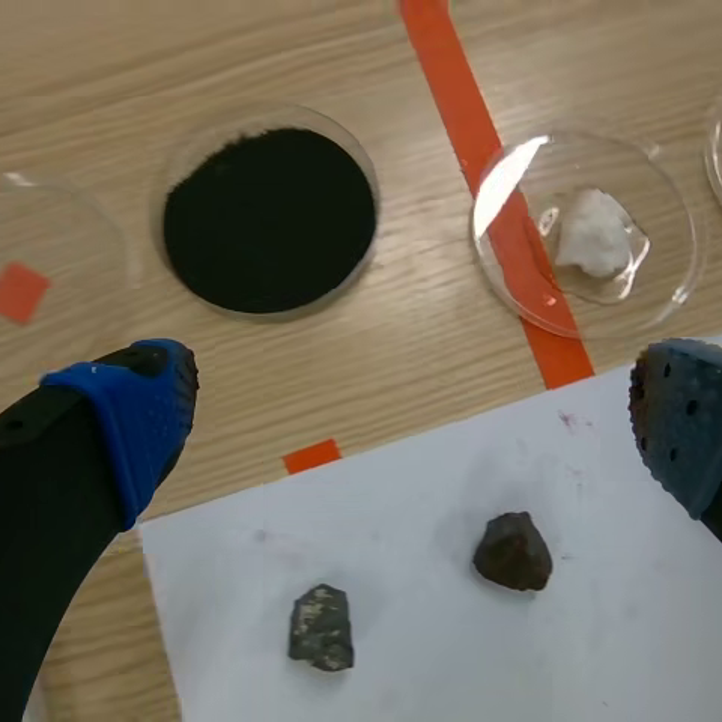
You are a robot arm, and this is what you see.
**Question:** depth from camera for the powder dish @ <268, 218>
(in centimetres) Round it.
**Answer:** Maybe 23 cm.

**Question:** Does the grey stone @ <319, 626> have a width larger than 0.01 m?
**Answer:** yes

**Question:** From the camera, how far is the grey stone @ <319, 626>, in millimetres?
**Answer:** 189 mm or so.

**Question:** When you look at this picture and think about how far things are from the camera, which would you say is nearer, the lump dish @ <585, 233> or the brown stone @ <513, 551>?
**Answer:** The brown stone, I think.

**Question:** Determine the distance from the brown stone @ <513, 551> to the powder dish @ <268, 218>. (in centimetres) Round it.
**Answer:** They're about 15 cm apart.

